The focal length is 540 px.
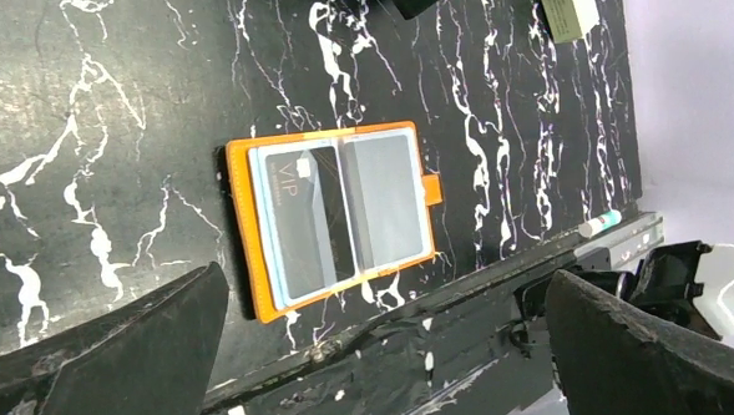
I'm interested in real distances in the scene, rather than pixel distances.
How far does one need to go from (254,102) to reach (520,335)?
1.092 ft

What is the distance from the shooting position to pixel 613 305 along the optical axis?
107 millimetres

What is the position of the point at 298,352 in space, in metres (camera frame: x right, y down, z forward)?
(-0.042, 0.089, 0.333)

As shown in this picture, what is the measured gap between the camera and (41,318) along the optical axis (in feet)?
0.791

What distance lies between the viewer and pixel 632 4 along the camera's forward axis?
724 millimetres

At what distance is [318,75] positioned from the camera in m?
0.350

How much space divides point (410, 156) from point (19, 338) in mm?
253

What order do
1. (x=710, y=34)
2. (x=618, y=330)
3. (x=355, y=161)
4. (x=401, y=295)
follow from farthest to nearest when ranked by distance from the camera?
(x=710, y=34) → (x=401, y=295) → (x=355, y=161) → (x=618, y=330)

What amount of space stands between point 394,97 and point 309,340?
0.603 ft

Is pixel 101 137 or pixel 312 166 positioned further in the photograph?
pixel 312 166

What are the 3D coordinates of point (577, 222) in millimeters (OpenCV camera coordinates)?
(237, 17, 594)

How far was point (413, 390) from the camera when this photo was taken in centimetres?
40.4

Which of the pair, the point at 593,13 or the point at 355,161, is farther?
the point at 593,13

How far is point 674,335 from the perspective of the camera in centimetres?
9.2

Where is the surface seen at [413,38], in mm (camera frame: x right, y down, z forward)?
(36, -130, 414)

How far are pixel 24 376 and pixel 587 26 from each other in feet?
1.905

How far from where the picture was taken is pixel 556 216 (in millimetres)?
561

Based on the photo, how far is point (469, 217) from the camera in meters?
0.456

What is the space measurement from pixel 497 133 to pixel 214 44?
0.278 metres

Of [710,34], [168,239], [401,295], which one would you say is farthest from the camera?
[710,34]

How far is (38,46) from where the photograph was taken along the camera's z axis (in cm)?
24.4

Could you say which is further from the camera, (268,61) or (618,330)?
(268,61)

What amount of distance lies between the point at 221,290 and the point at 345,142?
0.216 m
